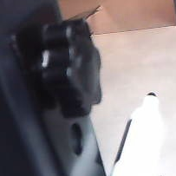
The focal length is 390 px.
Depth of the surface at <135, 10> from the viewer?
3.06 metres.

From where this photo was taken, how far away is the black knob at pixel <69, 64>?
0.09 metres.

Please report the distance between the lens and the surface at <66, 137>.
0.10 metres.

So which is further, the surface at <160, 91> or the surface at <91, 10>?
The surface at <91, 10>.

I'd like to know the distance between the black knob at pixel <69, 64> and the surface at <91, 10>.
3.04 metres.

